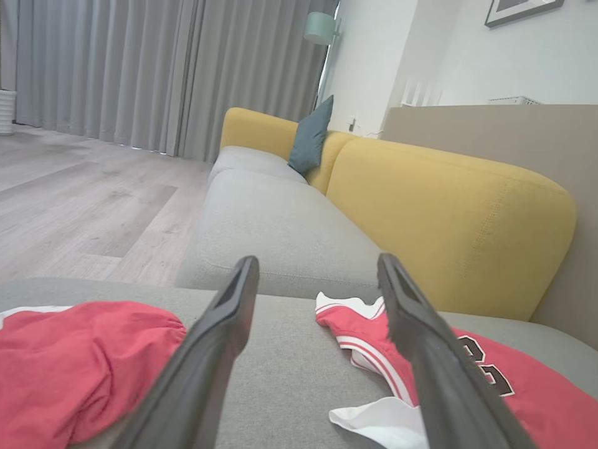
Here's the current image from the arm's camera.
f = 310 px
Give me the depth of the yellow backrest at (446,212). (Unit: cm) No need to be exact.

about 75 centimetres

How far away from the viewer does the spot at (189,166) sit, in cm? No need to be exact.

about 314 centimetres

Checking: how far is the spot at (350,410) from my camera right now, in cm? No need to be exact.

about 28 centimetres

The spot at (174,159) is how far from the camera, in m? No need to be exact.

about 3.26 metres

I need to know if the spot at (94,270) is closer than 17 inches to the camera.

no

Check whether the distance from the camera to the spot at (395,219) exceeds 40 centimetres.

yes

